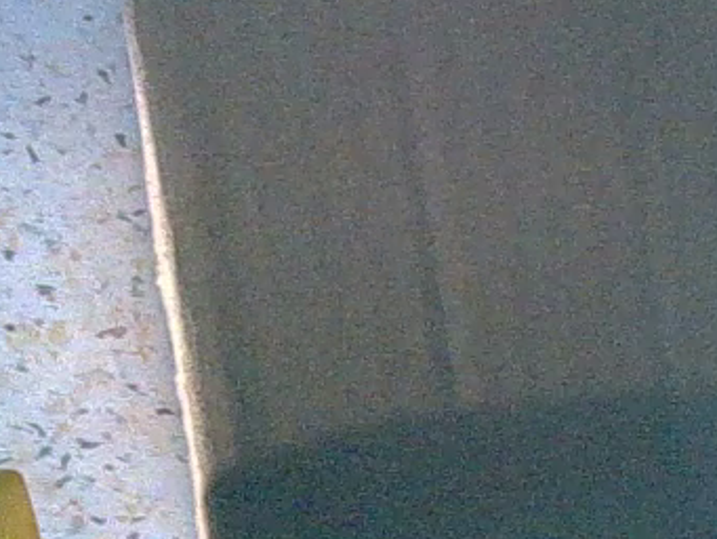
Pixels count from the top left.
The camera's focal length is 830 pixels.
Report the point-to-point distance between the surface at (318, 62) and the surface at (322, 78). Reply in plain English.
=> I get 0.002 m.
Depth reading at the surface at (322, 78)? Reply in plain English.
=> 0.103 m or so.
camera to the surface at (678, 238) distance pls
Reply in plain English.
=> Approximately 0.116 m.
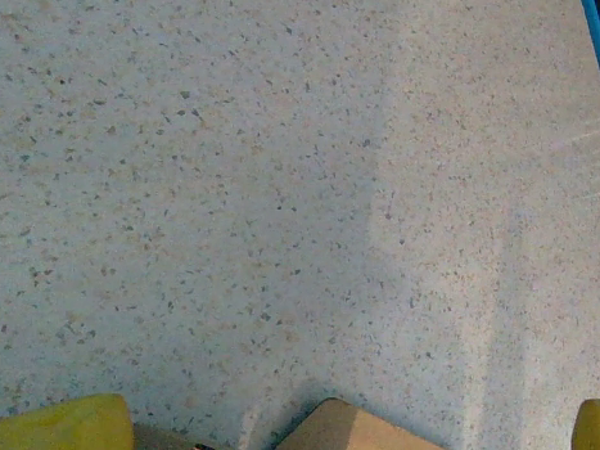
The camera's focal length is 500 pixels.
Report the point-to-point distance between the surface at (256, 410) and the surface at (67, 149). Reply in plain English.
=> I get 0.130 m.
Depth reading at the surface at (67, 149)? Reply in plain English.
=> 0.196 m or so.
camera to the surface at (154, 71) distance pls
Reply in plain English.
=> Approximately 0.223 m.
